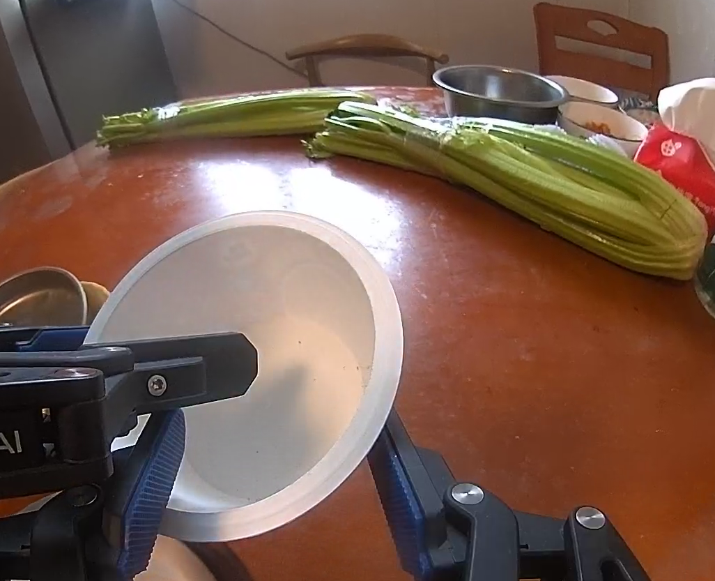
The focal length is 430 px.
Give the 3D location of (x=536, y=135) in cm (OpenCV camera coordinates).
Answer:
(16.0, -13.1, 33.5)

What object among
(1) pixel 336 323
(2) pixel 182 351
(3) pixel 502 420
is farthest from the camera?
(3) pixel 502 420

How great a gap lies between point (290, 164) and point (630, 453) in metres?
0.407

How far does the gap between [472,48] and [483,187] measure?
1040 mm

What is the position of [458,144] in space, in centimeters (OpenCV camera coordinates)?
(9.2, -12.5, 35.3)

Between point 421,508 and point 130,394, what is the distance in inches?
2.55

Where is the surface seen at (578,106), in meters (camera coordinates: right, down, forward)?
(0.267, -0.210, 0.425)

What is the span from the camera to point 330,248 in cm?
13.5

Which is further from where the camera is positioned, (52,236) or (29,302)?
(52,236)

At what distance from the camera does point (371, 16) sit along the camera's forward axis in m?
1.106

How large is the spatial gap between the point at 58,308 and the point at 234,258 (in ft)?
0.589

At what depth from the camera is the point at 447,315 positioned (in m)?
0.276

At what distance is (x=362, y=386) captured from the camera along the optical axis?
5.68 inches

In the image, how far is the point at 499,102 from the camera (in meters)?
0.412

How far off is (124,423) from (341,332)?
0.090 meters

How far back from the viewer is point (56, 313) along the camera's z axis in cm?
23.9

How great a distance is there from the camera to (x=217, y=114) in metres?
0.506

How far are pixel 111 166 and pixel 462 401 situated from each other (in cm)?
52.8

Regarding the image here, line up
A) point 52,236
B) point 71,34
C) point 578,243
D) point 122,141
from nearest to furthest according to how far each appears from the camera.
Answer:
point 578,243
point 52,236
point 122,141
point 71,34

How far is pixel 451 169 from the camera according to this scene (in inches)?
14.67

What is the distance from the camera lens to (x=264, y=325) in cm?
16.3

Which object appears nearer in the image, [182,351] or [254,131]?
[182,351]

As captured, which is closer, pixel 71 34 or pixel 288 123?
pixel 288 123
